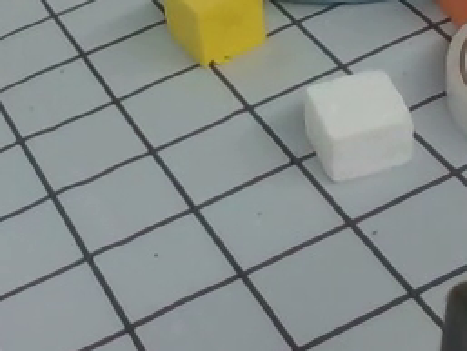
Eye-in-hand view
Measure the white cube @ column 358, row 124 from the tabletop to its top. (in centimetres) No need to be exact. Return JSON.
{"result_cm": 3}
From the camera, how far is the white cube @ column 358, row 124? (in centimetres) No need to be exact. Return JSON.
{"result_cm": 43}
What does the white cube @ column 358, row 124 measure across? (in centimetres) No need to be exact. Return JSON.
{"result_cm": 4}
